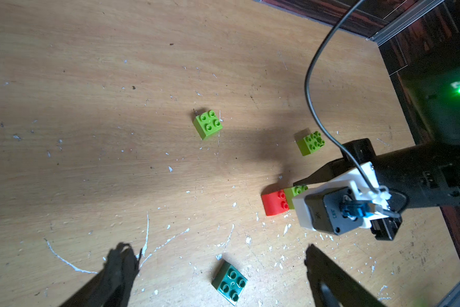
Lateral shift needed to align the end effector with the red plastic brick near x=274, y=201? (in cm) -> 9.2 cm to the right.
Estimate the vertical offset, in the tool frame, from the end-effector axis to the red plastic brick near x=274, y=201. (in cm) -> 9.8 cm down.
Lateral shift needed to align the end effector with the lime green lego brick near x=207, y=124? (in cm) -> 1.5 cm to the left.
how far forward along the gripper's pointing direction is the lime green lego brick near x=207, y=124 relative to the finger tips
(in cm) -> About 19.2 cm.
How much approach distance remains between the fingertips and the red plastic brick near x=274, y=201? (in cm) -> About 15.9 cm.
